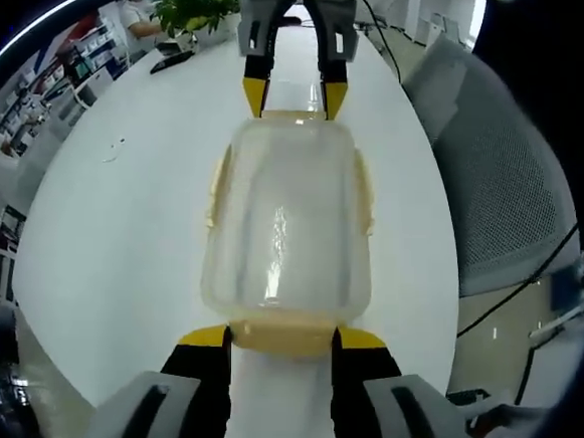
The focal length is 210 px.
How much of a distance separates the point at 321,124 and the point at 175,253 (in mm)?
207

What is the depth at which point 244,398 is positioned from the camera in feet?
0.487

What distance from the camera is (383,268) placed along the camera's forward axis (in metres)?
0.200

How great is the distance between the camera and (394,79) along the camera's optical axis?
370mm

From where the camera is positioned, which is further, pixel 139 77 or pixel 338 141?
pixel 139 77

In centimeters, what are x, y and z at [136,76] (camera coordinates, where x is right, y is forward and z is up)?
(-63.0, 54.8, 60.3)

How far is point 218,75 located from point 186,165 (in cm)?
29.1

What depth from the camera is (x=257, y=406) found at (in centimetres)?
14.5

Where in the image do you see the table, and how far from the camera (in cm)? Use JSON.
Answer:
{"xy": [126, 232], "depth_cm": 23.2}

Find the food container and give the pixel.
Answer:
(286,217)

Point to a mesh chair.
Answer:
[513,182]

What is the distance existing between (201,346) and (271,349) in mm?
45

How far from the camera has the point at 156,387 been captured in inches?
1.70

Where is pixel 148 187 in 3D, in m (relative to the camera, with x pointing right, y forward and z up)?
(-0.212, 0.262, 0.050)

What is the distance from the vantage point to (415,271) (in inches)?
7.72

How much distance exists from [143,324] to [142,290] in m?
0.042

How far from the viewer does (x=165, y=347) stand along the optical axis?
6.68 inches

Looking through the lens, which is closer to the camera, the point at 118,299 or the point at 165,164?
the point at 118,299

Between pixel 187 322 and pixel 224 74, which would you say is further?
pixel 224 74

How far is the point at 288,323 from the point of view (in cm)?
10.7
